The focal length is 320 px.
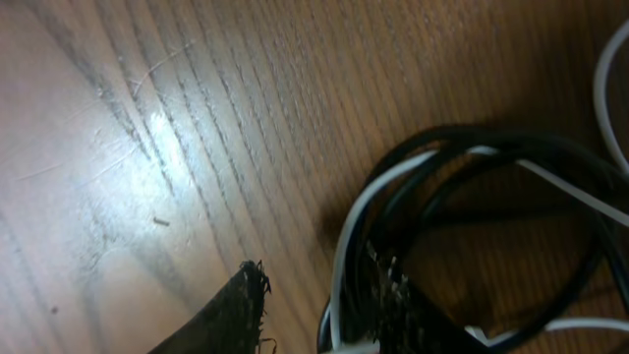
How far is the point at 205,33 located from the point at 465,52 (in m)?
0.09

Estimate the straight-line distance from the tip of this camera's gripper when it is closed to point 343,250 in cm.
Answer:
3.4

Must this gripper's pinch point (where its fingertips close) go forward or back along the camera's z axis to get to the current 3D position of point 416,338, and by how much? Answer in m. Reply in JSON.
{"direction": "back", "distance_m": 0.035}

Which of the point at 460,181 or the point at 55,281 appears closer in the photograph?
the point at 460,181

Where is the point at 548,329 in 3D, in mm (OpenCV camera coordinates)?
(101, 65, 134)

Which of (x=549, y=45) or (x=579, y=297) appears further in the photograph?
(x=579, y=297)

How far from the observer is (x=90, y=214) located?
0.432 ft

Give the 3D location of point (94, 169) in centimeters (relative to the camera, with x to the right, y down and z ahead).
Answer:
(-8.7, -0.2, 12.7)

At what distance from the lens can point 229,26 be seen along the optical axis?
0.367 ft

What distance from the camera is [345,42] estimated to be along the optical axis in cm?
11.1

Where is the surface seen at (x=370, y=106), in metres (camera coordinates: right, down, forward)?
(0.021, -0.025, 0.116)

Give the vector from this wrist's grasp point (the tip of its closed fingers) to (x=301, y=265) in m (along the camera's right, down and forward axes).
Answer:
(-0.004, 0.003, 0.037)

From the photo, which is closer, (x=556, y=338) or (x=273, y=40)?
(x=273, y=40)

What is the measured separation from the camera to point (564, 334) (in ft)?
0.44

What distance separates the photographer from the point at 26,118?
123 millimetres

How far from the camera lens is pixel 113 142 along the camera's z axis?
4.87 inches

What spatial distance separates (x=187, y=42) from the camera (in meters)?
0.11

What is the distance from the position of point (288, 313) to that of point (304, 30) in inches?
4.47

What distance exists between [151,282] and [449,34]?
0.15 m

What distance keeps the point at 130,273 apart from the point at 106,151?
5.3cm

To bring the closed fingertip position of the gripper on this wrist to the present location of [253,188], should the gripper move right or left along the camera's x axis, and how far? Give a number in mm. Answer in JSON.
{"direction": "left", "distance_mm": 23}

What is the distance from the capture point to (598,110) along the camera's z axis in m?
0.11

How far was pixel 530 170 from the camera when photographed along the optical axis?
4.67 inches

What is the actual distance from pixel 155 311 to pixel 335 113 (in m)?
0.12

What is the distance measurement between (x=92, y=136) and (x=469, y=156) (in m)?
0.14
